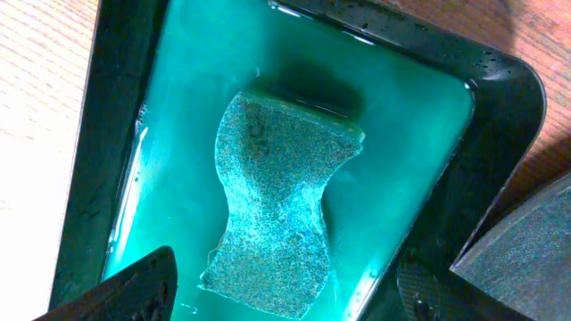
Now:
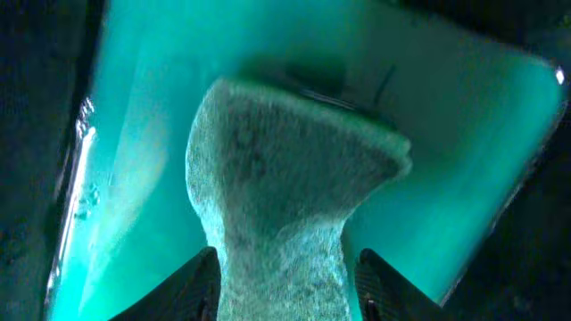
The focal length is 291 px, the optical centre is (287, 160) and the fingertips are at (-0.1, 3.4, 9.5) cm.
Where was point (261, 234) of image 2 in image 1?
[266, 194]
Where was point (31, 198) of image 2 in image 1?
[107, 173]
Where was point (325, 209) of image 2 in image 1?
[308, 177]
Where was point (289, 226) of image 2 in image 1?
[284, 189]
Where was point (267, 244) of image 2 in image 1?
[270, 201]
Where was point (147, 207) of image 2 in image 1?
[182, 175]
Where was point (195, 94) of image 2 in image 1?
[219, 100]
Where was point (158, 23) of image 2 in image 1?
[193, 51]
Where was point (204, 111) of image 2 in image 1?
[229, 112]
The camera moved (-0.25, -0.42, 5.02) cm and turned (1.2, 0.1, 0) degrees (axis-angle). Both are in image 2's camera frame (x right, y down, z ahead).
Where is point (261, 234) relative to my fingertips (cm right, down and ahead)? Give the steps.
Same point in image 1: (266, 194)
Lens distortion: small
Without the rotation = (266, 194) rotated by (-1.2, -0.1, 0) degrees = (265, 200)
Disparity in y = 200 - 234 = -34 px
Pixels from centre = 200 - 160 = 40 px
Depth = (focal length * move down - pixels from centre * move ahead) / disparity = (291 * (-0.42) - 40 * 5.02) / (-34) = (-122.22 - 200.8) / (-34) = -323.02 / (-34) = 9.5 cm
Right of the camera = (x - centre x) * depth / focal length = (261 - 287) * 9.5 / 291 = -0.8 cm
Down from the camera = (y - centre y) * depth / focal length = (234 - 160) * 9.5 / 291 = 2.4 cm
Offset = (right, down, depth) - fingertips = (-0.8, 2.4, 9.5) - (-0.1, 3.4, 9.5) = (-0.7, -1.0, 0.0) cm
Is that point where the fingertips would close? yes
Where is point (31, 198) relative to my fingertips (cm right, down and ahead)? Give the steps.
Same point in image 1: (107, 173)
Lens distortion: small
Without the rotation = (107, 173) rotated by (-1.2, -0.1, 0) degrees = (106, 179)
Disparity in x = 106 - 31 = 75 px
Pixels from centre = 106 - 287 = -181 px
Depth = (focal length * move right - pixels from centre * move ahead) / disparity = (291 * (-0.25) - (-181) * 5.02) / 75 = (-72.75 - (-908.62)) / 75 = 835.87 / 75 = 11.1 cm
Right of the camera = (x - centre x) * depth / focal length = (31 - 287) * 11.1 / 291 = -9.8 cm
Down from the camera = (y - centre y) * depth / focal length = (198 - 160) * 11.1 / 291 = 1.4 cm
Offset = (right, down, depth) - fingertips = (-9.8, 1.4, 11.1) - (-0.1, 3.4, 9.5) = (-9.7, -2.0, 1.6) cm
Is that point where the fingertips would close? no
